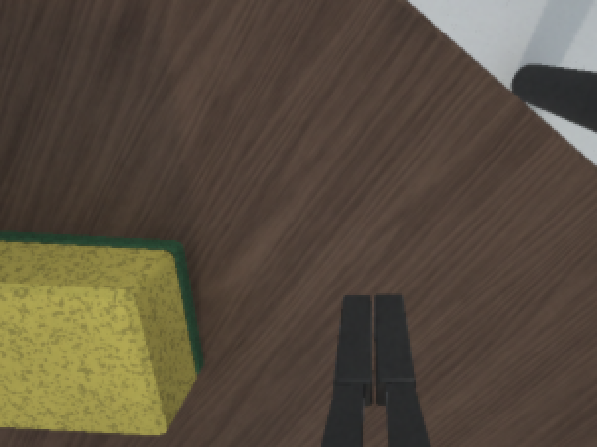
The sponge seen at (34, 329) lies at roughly 0.134 m from the camera.
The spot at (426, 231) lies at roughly 0.125 m from the camera.
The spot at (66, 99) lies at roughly 0.133 m from the camera.
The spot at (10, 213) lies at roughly 0.158 m from the camera.
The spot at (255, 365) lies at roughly 0.171 m from the camera.
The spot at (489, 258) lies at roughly 0.124 m from the camera.
